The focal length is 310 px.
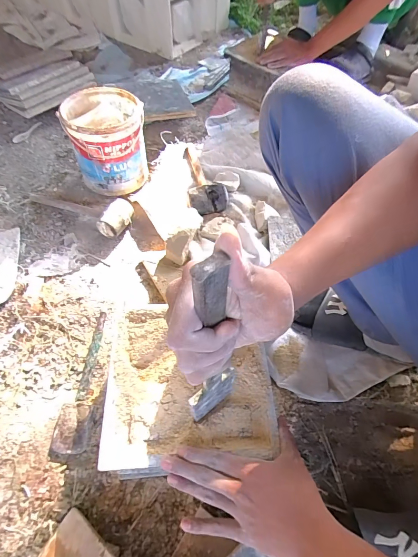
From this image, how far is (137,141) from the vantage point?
2.432 ft

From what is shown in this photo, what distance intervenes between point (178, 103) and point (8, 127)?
0.531 meters

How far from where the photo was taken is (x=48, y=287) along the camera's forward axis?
65.9cm

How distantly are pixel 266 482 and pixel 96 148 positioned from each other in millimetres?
705

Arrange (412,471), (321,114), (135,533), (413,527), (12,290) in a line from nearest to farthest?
(321,114) → (413,527) → (135,533) → (412,471) → (12,290)

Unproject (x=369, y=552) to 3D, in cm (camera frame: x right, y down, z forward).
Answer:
(14.2, 24.1, 27.3)

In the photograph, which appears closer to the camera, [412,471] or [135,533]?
[135,533]

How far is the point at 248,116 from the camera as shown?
104.9 cm

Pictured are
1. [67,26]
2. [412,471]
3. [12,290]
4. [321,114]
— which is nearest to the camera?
[321,114]

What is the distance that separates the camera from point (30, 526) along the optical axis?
17.73 inches

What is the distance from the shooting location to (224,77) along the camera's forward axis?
3.747ft

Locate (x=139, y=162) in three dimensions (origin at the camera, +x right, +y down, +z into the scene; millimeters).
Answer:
(-179, -296, 795)

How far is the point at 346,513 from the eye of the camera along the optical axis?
18.19 inches

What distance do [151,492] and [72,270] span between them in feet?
1.530

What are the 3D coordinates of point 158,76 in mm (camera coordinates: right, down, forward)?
(-182, -727, 1114)

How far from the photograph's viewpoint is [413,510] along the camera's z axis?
0.464 metres

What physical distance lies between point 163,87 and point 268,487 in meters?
1.098

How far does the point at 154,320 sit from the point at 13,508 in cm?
34.5

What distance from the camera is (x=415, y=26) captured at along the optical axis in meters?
1.329

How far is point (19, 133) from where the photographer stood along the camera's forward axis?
94.8cm

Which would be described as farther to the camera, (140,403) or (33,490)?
(33,490)

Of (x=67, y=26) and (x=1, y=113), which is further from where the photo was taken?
(x=67, y=26)

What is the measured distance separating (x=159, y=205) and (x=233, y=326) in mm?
725
